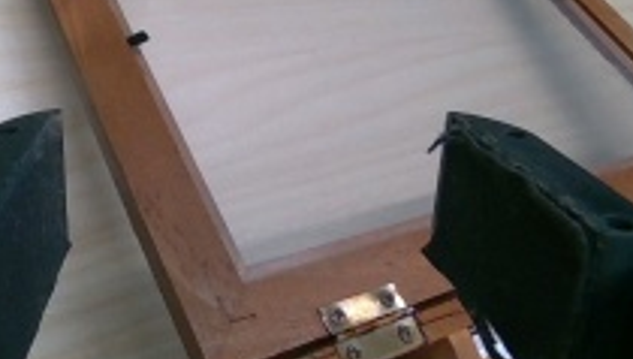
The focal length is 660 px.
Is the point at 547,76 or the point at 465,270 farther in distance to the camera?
the point at 547,76

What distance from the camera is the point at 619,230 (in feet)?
0.257

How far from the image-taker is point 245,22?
0.253m

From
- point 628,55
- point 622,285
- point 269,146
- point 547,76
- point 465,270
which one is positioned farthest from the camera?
point 547,76

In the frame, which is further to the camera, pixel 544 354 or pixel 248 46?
pixel 248 46

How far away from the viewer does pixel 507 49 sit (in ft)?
1.089

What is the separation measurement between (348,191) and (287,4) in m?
0.084

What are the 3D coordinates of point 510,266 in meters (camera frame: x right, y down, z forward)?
(0.024, 0.011, 0.090)

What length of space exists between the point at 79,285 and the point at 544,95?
9.45 inches

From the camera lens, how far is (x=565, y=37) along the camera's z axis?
36.4 centimetres

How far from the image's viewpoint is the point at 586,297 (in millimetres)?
78

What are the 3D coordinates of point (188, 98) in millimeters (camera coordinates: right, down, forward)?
(-45, -28, 224)

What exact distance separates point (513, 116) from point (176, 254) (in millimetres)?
204

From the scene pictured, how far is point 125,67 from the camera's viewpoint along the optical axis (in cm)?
17.6

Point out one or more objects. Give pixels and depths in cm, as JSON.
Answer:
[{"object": "lid", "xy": [345, 52], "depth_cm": 27.3}]

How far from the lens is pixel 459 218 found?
101 millimetres

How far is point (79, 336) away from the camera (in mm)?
173

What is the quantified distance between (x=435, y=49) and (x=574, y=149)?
0.256 ft
